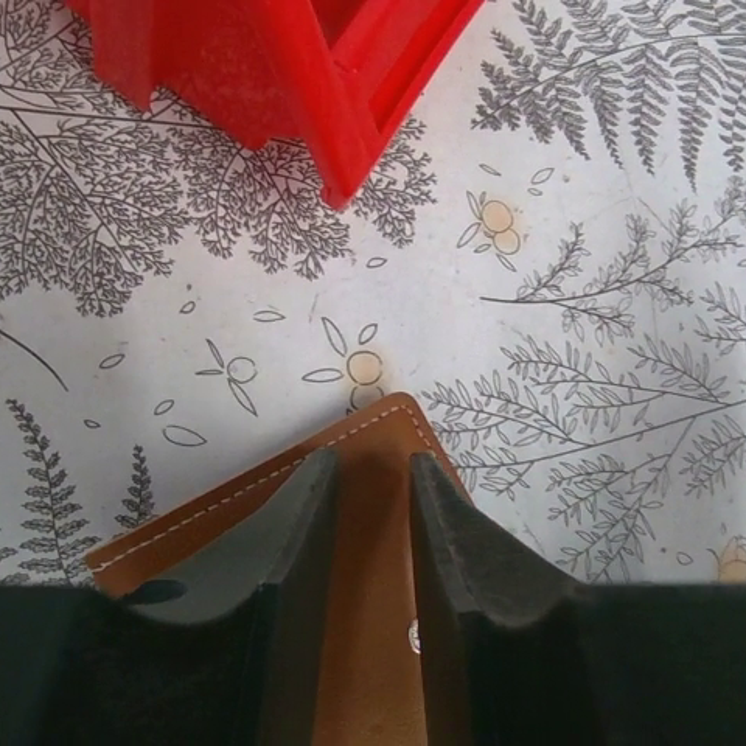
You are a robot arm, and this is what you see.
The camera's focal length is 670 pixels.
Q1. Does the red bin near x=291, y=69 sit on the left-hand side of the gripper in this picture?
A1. Yes

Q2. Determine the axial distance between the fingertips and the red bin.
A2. Roughly 3.4cm ahead of the tips.

